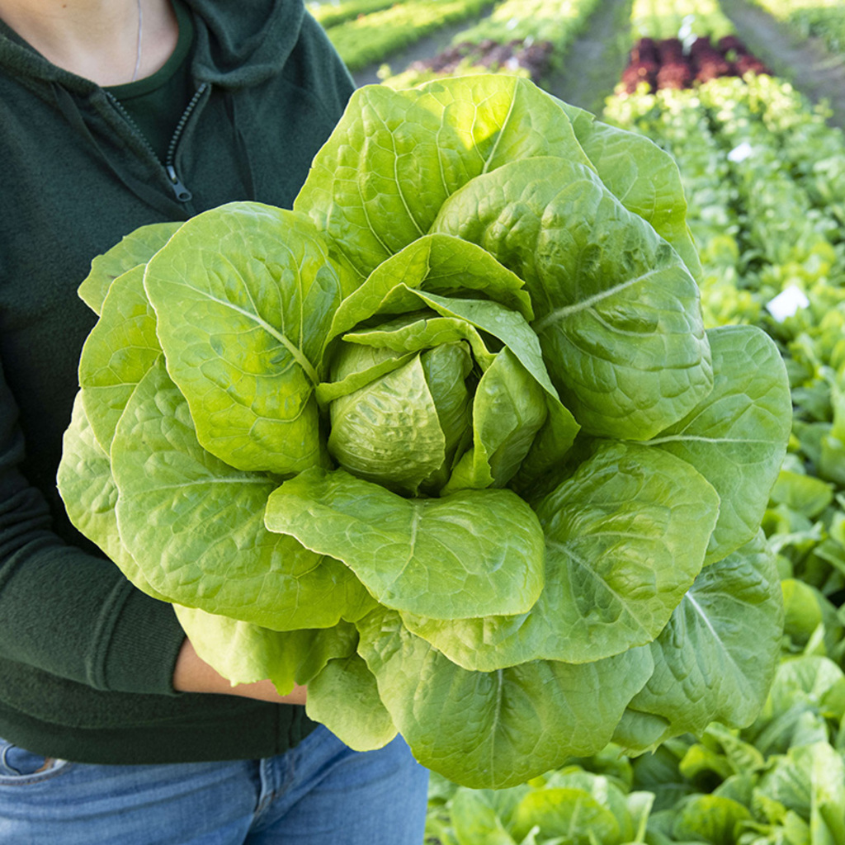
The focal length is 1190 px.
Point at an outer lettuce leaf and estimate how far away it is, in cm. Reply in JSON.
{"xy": [597, 565], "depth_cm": 58.1}
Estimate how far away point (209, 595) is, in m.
0.557
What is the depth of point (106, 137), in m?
0.789
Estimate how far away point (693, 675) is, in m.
0.625
